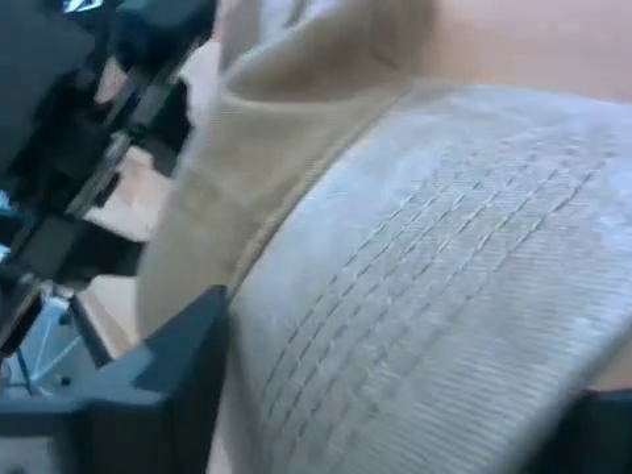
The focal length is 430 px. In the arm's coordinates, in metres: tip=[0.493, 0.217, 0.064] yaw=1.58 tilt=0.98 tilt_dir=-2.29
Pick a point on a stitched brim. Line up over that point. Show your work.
Stitched brim: pixel (420, 250)
Spot straight below the gripper: (303, 310)
Error right in the picture ~ 0.031 m
Error up in the picture ~ 0.012 m
Picture right, in the arm's axes = (cos(yaw), sin(yaw)) = (cos(1.58), sin(1.58)) = (-0.009, 1.000)
Picture up, in the arm's axes = (-sin(yaw), cos(yaw)) = (-1.000, -0.009)
Move = error right * picture right + error up * picture up = 0.031 * (-0.009, 1.000) + 0.012 * (-1.000, -0.009) = (-0.012, 0.031) m
Target = tip + move = (0.493, 0.217) + (-0.012, 0.031) = (0.481, 0.248) m
Distance to move = sqrt((-0.012)**2 + 0.031**2) = 0.033 m
Lined up before moving (within 0.02 m)? 0.033 >= 0.02, so no
